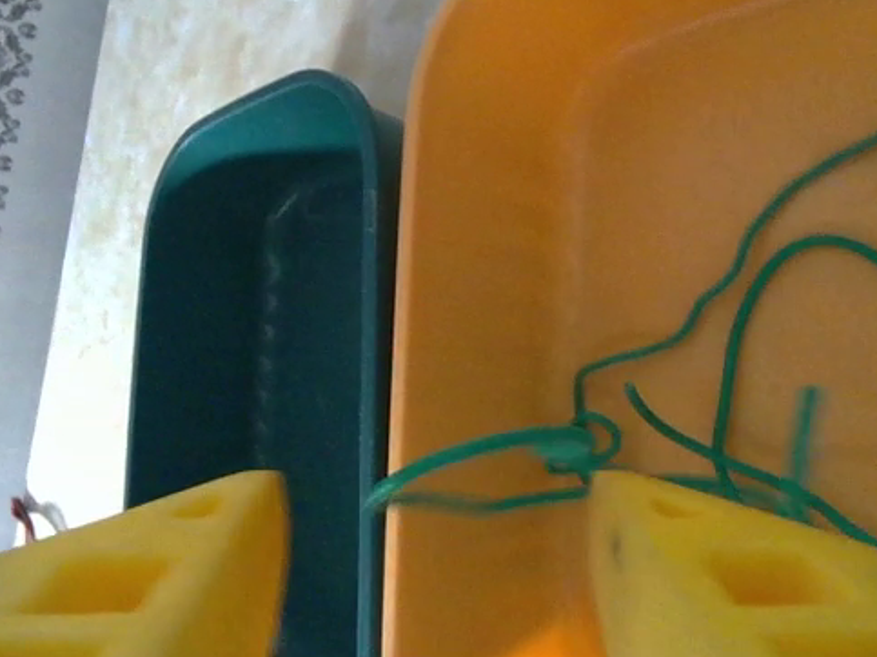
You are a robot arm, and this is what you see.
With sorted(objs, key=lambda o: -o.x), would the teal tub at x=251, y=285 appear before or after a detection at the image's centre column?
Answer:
after
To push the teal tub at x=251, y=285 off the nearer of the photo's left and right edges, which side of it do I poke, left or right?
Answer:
right
